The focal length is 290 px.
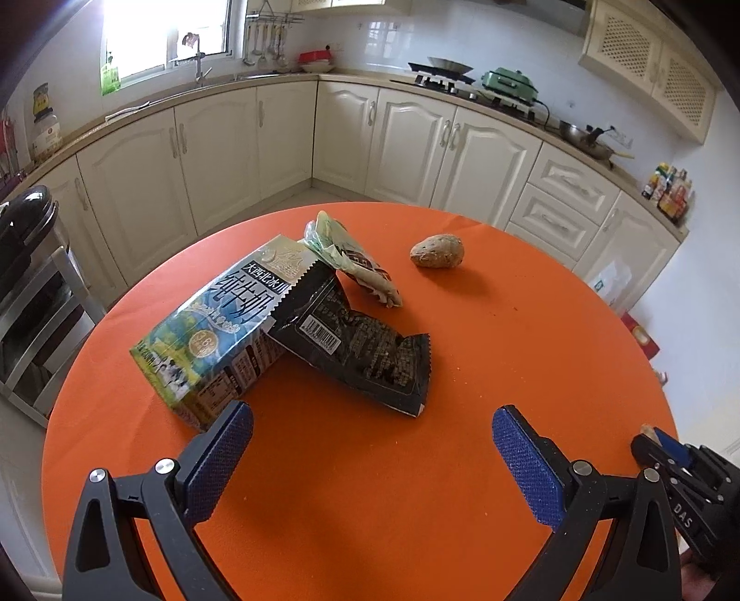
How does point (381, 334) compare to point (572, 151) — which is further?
point (572, 151)

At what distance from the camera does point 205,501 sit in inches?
2.55

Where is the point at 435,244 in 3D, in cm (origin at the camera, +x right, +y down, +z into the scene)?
(5.2, -6.5, 23.1)

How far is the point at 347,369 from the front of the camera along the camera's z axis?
0.162 metres

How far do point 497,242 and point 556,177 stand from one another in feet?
3.248

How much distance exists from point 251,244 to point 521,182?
1.183 m

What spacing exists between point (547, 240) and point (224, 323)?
1.339 meters

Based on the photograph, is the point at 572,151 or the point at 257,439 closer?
the point at 257,439

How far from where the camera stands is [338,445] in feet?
0.480

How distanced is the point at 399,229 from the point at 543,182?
1069 millimetres

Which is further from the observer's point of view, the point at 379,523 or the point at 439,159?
the point at 439,159

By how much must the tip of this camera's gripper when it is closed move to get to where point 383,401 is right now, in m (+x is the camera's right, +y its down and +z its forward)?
(0.007, 0.008, 0.028)

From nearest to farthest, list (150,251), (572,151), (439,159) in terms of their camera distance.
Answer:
(572,151)
(150,251)
(439,159)

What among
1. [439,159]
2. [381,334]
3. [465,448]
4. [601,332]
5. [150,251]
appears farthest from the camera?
[439,159]

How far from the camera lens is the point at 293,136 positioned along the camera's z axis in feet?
4.141

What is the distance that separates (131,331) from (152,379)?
9.8 cm

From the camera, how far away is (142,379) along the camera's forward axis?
0.485 feet

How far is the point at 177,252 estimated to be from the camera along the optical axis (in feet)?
3.475

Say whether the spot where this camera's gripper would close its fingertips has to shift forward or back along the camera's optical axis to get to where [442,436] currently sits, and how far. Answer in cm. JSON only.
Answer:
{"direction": "forward", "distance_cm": 2.6}

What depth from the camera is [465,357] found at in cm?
19.3

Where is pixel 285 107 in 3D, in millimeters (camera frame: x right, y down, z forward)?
(-418, -1046, 1089)

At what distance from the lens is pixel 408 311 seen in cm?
21.2

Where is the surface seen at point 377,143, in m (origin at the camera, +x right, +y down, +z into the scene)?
(0.027, -0.882, 1.239)

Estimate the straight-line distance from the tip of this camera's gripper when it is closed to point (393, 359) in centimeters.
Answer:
4.8

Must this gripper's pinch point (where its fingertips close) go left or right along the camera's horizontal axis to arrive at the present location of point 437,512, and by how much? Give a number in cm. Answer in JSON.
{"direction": "right", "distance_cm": 3.5}

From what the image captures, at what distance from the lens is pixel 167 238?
976mm

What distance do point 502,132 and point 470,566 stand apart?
4.242 ft
